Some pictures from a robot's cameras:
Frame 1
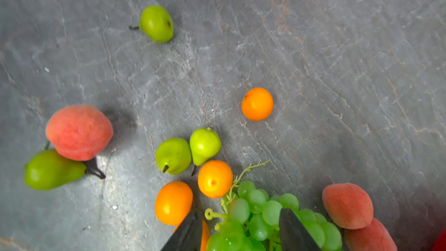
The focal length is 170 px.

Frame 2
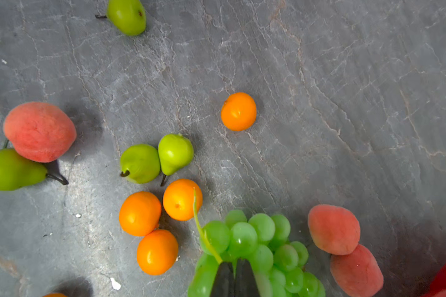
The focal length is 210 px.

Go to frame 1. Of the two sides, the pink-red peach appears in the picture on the right.
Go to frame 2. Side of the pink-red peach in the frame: left.
